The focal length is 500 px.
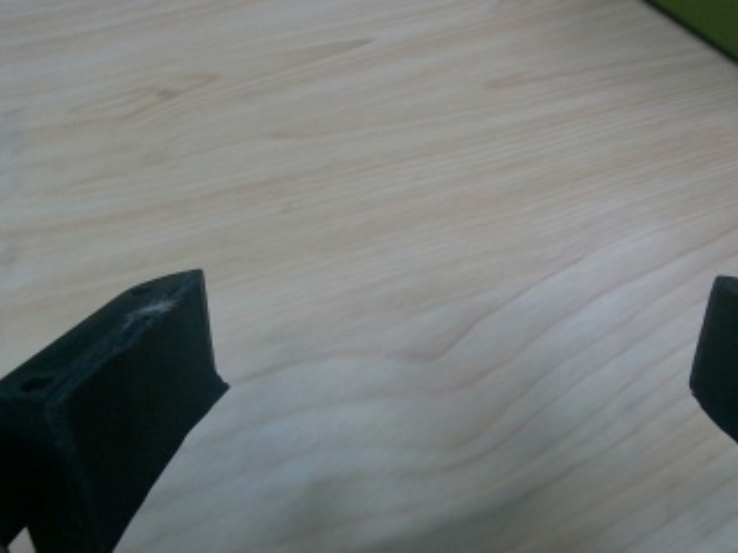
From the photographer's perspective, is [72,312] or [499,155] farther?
[499,155]

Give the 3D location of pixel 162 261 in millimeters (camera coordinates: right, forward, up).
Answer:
(-66, 167, 5)

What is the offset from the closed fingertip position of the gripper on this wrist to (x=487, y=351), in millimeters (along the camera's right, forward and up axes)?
(15, 25, -13)

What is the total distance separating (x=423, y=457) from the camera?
123mm

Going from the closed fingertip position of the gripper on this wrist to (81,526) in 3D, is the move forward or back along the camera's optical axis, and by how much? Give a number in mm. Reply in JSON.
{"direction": "back", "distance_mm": 51}

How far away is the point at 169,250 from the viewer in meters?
0.170

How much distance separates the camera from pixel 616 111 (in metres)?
0.190

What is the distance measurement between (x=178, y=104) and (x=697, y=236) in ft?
0.670

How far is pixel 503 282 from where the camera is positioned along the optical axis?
5.93 inches

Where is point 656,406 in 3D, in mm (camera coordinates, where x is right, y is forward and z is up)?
(75, 124, -34)

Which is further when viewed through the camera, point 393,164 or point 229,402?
point 393,164

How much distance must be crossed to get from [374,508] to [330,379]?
35mm

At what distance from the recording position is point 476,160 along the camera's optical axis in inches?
7.14

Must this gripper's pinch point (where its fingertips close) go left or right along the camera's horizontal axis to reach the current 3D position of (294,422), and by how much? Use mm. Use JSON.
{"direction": "left", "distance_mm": 37}

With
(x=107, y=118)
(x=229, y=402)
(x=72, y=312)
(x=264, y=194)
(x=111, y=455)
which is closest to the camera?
(x=111, y=455)

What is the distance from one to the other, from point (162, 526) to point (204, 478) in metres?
0.013

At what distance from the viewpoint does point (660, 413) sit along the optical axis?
12.3 centimetres

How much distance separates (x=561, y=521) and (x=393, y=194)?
0.112 meters

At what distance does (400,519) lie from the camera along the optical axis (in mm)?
116

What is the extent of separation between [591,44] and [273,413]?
0.206 m

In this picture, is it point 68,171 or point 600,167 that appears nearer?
point 600,167

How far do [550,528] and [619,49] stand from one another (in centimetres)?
20.2

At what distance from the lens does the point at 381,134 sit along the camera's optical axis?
0.637 ft

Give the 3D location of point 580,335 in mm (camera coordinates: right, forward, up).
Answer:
(60, 138, -17)

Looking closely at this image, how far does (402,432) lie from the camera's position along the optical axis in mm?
127

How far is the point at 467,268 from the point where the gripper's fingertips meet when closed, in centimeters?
4.5

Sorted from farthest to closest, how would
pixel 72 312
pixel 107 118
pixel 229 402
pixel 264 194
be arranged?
pixel 107 118 → pixel 264 194 → pixel 72 312 → pixel 229 402
